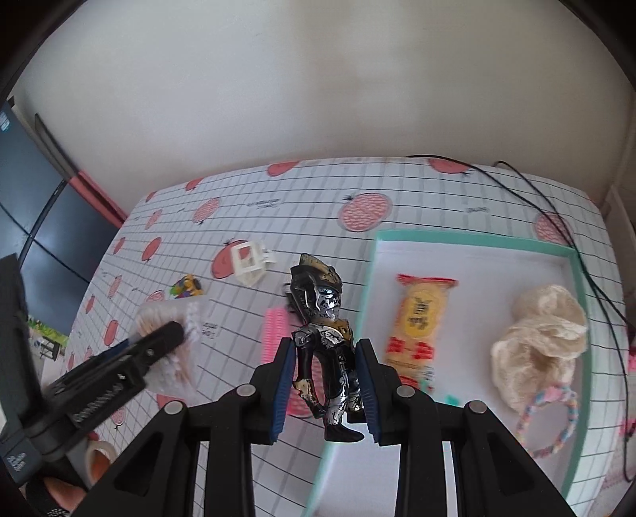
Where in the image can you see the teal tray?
(469, 238)

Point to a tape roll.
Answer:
(99, 453)

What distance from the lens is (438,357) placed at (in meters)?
0.188

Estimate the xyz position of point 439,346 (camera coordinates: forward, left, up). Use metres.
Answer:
(0.193, -0.103, -0.058)

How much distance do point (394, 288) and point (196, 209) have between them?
44.1 centimetres

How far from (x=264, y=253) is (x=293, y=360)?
0.206 m

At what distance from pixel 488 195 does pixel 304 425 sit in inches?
13.46

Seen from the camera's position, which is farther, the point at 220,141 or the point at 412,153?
the point at 220,141

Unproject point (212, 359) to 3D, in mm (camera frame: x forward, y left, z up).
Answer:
(264, 133, -96)

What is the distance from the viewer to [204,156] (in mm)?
559

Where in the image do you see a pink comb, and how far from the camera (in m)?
(274, 330), 0.231 m

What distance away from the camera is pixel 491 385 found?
0.159 metres

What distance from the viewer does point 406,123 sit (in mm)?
335

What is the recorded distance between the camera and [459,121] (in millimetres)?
287

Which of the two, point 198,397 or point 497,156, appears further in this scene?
point 497,156

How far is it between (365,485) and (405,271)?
208 millimetres

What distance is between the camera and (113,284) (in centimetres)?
47.3

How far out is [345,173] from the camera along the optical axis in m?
0.352

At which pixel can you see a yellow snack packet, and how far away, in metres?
[417,322], 0.183 metres

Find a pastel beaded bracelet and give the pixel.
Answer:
(557, 421)

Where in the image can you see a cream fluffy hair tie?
(545, 338)

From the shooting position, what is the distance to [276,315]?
0.239m

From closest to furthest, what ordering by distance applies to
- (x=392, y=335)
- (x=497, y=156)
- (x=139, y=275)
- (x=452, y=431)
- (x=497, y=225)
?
(x=452, y=431) → (x=392, y=335) → (x=497, y=225) → (x=497, y=156) → (x=139, y=275)
